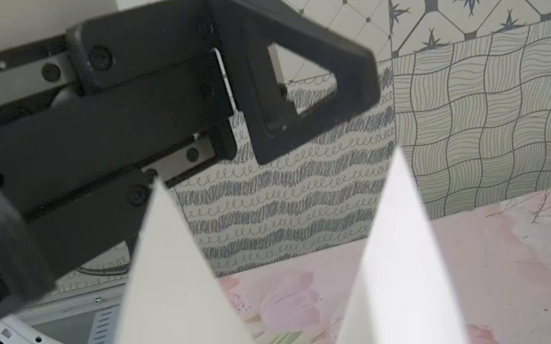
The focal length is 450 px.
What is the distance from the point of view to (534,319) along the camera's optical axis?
0.531 meters

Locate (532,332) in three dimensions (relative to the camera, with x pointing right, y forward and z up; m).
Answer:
(0.318, 0.516, -0.185)

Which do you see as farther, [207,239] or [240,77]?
[207,239]

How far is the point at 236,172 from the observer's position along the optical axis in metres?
0.705

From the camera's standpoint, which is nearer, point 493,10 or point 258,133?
point 258,133

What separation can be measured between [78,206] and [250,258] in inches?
25.78

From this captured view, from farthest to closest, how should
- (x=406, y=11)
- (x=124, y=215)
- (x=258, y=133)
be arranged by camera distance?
(x=406, y=11), (x=258, y=133), (x=124, y=215)

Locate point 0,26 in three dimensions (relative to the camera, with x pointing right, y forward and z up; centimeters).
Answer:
(-8.5, 14.9, 4.2)

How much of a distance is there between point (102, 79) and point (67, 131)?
1.9 cm

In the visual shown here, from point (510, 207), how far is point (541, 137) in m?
0.134

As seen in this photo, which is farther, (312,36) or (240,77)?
(240,77)

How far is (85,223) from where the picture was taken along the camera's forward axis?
150mm

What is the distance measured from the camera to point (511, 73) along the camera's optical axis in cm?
67.7

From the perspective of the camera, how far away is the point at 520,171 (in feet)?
2.524

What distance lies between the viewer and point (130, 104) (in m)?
0.163

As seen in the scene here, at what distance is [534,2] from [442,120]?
196 mm

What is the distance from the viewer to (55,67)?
6.12 inches

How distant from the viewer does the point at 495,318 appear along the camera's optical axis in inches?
21.44

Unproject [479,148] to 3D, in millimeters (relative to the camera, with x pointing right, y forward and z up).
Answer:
(348, 734, 36)

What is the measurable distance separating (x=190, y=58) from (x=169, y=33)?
11mm

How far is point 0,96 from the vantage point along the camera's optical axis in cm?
14.6

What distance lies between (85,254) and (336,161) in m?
0.587

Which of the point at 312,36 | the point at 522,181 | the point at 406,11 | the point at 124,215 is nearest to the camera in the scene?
the point at 312,36
